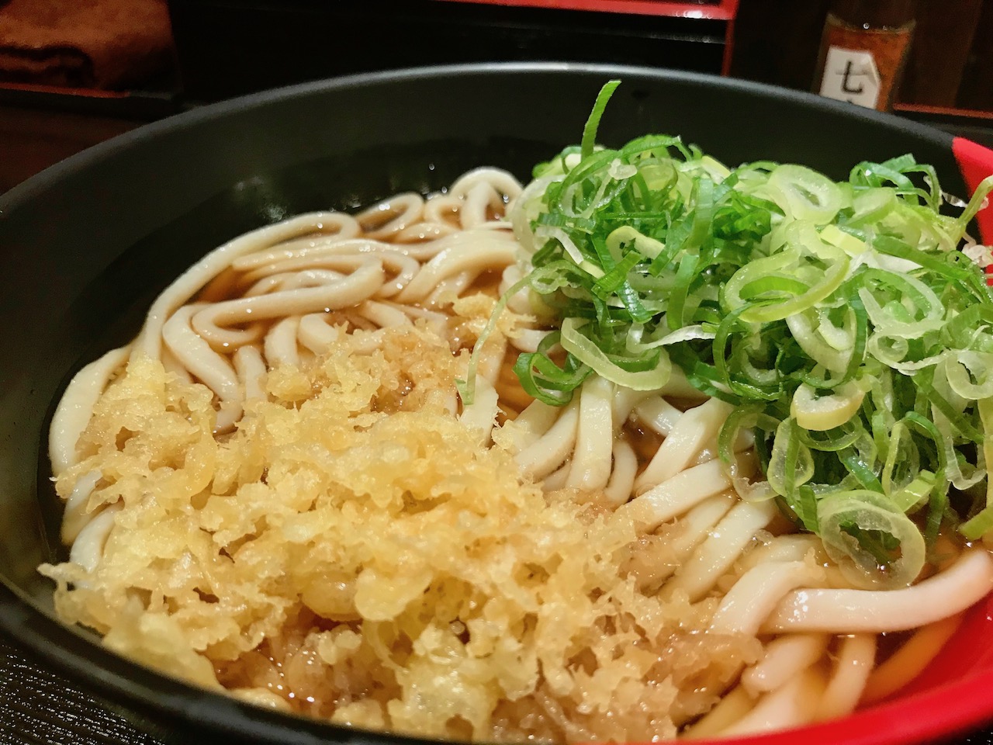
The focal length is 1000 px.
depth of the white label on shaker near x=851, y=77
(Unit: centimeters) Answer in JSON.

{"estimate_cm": 37.4}

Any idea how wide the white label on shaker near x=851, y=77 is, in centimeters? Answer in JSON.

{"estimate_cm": 2.3}

